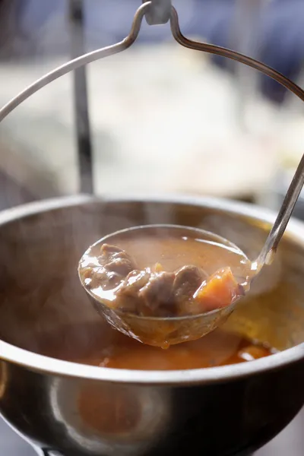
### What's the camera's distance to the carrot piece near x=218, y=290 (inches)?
18

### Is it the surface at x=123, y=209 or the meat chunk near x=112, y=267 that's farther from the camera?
surface at x=123, y=209

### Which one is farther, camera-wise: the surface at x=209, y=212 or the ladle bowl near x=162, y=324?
surface at x=209, y=212

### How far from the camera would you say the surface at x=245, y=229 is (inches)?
22

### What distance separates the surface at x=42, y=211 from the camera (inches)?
22

